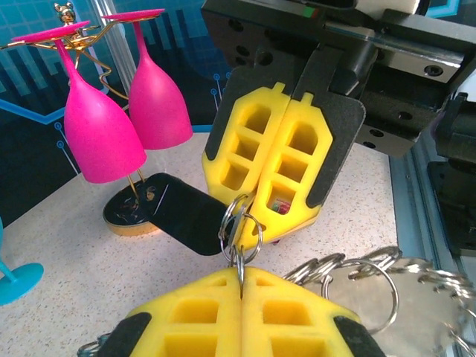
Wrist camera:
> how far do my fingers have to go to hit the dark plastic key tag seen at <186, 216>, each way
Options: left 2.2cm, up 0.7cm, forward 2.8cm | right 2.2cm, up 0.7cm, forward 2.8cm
left 2.2cm, up 0.7cm, forward 2.8cm
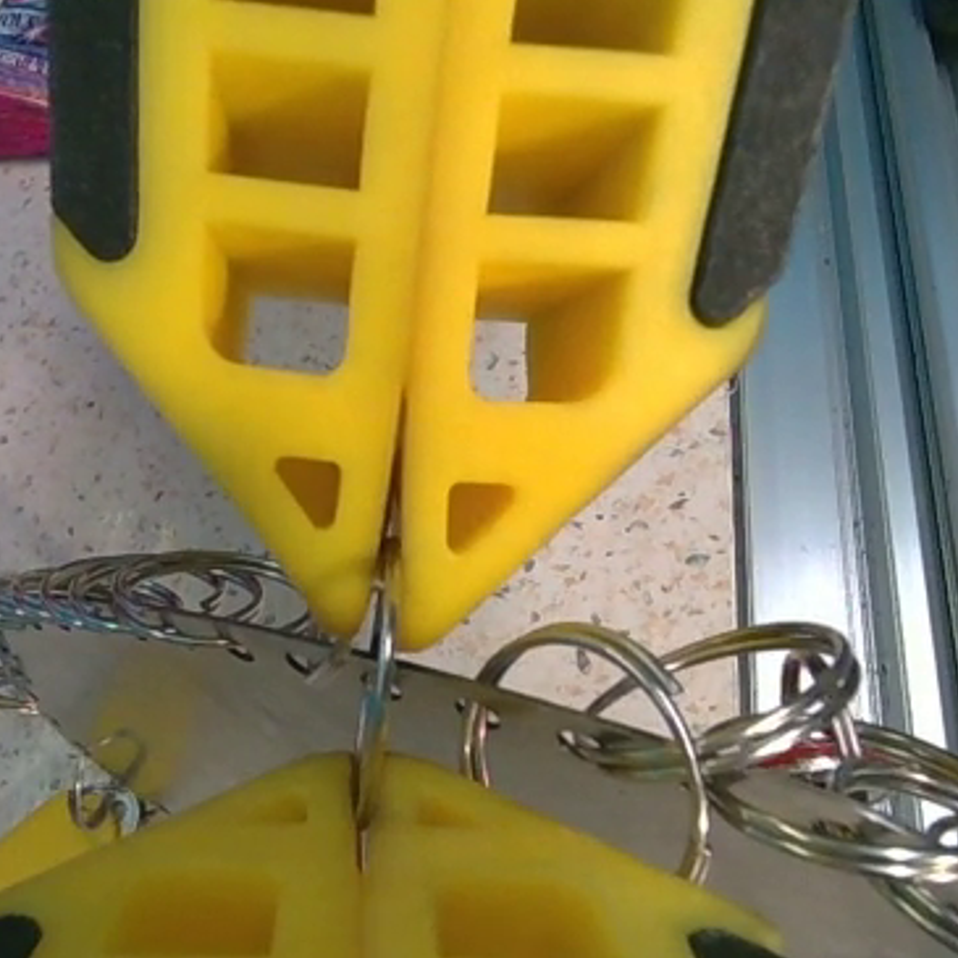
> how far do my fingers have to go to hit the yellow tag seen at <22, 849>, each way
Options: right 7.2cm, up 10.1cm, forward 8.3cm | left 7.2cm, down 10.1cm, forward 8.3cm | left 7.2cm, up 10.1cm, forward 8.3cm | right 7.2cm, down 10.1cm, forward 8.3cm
left 7.2cm, down 10.1cm, forward 8.3cm
